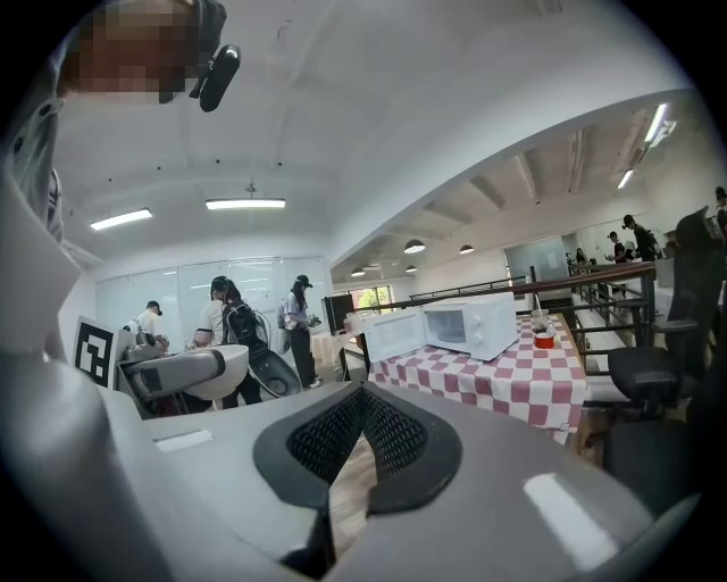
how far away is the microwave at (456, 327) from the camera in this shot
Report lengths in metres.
1.02 meters.

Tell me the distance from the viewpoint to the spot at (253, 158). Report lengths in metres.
2.08 meters.

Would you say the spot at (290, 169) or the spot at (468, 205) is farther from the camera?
The spot at (468, 205).

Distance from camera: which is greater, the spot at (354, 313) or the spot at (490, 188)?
The spot at (490, 188).

